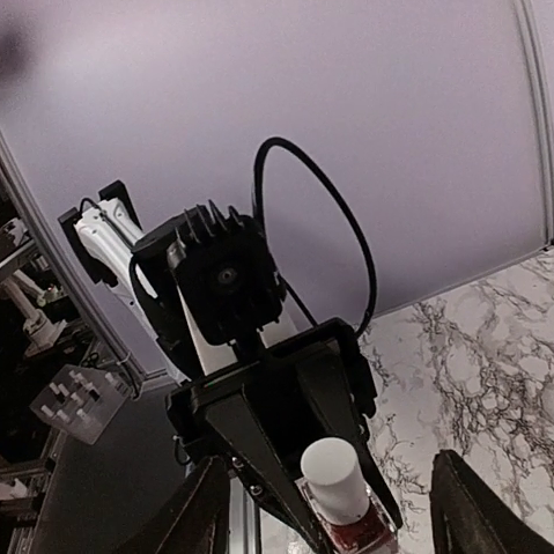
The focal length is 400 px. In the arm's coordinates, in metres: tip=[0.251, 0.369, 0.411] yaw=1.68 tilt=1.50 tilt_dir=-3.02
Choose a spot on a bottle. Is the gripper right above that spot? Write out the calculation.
Bottle: at (354, 519)
Spot straight below the gripper: (332, 481)
Offset right in the image ≈ -0.001 m
Offset up in the image ≈ -0.001 m
Image right, in the arm's axes = (cos(yaw), sin(yaw)) = (cos(1.68), sin(1.68)) = (-0.109, 0.994)
Image up, in the arm's axes = (-sin(yaw), cos(yaw)) = (-0.994, -0.109)
Move = offset right × image right + offset up × image up = -0.001 × (-0.109, 0.994) + (-0.001) × (-0.994, -0.109) = (0.001, -0.001) m
New position = tip + move = (0.251, 0.369) + (0.001, -0.001) = (0.252, 0.368) m
Length of the move = √(0.001² + (-0.001)²) = 0.001 m
Lined up (within 0.02 m)? 0.001 < 0.02, so yes
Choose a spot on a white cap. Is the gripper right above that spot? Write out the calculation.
White cap: at (331, 470)
Spot straight below the gripper: (332, 481)
Offset right in the image ≈ 0.000 m
Offset up in the image ≈ 0.002 m
Image right, in the arm's axes = (cos(yaw), sin(yaw)) = (cos(1.68), sin(1.68)) = (-0.109, 0.994)
Image up, in the arm's axes = (-sin(yaw), cos(yaw)) = (-0.994, -0.109)
Move = offset right × image right + offset up × image up = 0.000 × (-0.109, 0.994) + 0.002 × (-0.994, -0.109) = (-0.002, 0.000) m
New position = tip + move = (0.251, 0.369) + (-0.002, 0.000) = (0.249, 0.369) m
Length of the move = √((-0.002)² + 0.000²) = 0.002 m
Lined up (within 0.02 m)? 0.002 < 0.02, so yes
